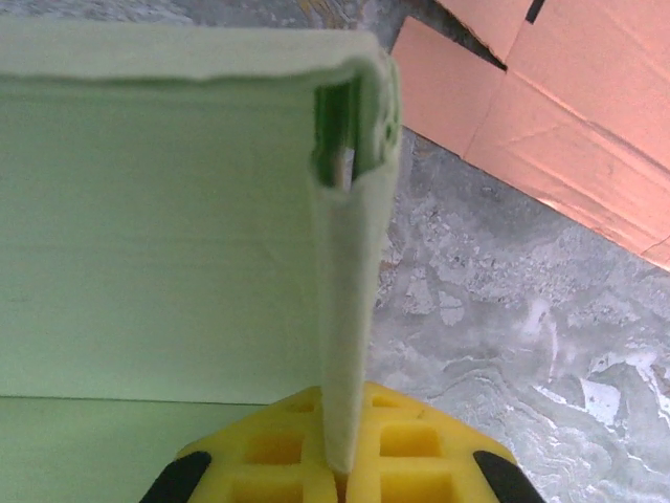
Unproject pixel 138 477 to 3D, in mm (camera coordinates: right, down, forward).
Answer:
(-57, 65, 116)

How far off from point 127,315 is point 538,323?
0.174 metres

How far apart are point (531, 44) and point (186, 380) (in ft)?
0.560

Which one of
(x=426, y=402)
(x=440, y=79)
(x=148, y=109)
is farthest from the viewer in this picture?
(x=426, y=402)

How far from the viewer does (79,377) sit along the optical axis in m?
0.109

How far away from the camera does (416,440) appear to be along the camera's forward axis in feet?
0.233

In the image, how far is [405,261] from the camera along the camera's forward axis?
166 millimetres

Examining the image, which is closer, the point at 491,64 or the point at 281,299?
the point at 281,299

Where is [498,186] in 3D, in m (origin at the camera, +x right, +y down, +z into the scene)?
(0.069, -0.028, 0.173)

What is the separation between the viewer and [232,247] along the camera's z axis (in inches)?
3.69

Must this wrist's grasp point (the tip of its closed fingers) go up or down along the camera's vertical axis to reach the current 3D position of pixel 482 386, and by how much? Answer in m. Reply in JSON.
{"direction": "down", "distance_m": 0.026}

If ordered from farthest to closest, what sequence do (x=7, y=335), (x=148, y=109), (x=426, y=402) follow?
1. (x=426, y=402)
2. (x=7, y=335)
3. (x=148, y=109)

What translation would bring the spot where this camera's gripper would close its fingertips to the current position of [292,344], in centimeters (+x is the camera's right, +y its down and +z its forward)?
(-1.3, -1.1, 1.4)

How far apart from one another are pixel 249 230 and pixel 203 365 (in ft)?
0.137

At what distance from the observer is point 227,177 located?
8.8 cm

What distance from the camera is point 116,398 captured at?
113 mm

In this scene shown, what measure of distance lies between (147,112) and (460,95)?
11.9cm

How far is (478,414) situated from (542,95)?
0.142m

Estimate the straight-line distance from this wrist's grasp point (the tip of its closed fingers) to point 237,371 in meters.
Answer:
0.033

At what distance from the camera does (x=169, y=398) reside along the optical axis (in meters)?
0.114

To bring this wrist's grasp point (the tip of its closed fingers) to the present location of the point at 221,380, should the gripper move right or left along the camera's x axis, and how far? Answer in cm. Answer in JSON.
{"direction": "left", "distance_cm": 3.3}

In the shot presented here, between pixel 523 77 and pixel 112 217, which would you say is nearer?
pixel 112 217

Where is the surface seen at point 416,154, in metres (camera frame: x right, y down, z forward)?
(0.031, -0.038, 0.160)

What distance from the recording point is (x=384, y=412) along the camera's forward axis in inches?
3.00

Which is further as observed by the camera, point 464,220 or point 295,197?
point 464,220

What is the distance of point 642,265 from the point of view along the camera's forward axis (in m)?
0.205

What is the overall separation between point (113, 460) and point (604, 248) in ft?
0.716
